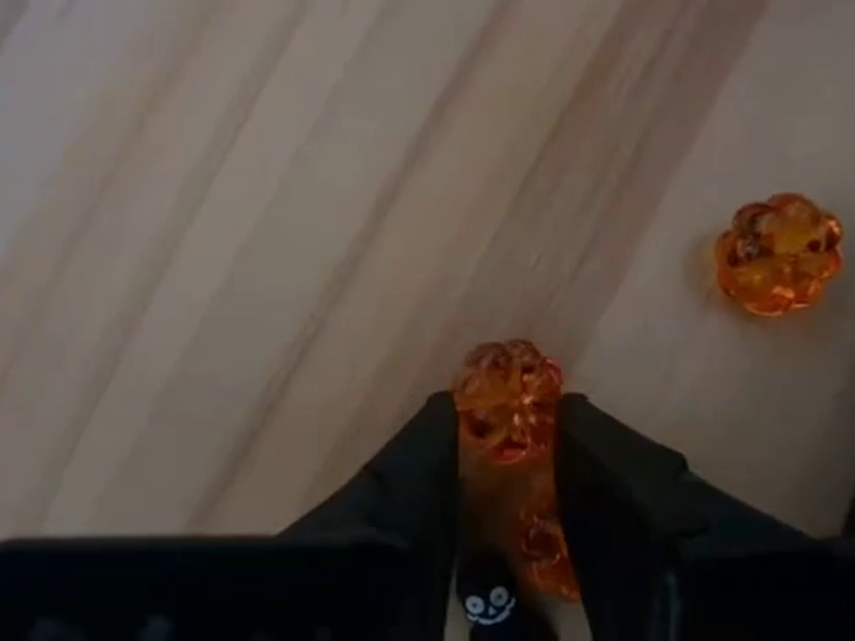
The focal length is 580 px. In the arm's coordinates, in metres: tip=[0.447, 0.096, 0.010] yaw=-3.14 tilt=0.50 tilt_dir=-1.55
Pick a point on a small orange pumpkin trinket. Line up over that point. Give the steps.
Small orange pumpkin trinket: pixel (779, 243)
Where the gripper would land: (518, 426)
Offset right in the image ~ 0.050 m
Offset up in the image ~ 0.035 m
Image right, in the arm's axes = (cos(yaw), sin(yaw)) = (cos(-3.14), sin(-3.14)) = (-1.000, -0.002)
Image up, in the arm's axes = (-sin(yaw), cos(yaw)) = (0.002, -1.000)
Move = offset right * image right + offset up * image up = 0.050 * (-1.000, -0.002) + 0.035 * (0.002, -1.000) = (-0.050, -0.035) m
Target = tip + move = (0.447, 0.096) + (-0.050, -0.035) = (0.397, 0.061) m
Distance to move = sqrt((-0.050)**2 + (-0.035)**2) = 0.061 m
Lined up before moving (within 0.02 m)? 0.061 >= 0.02, so no
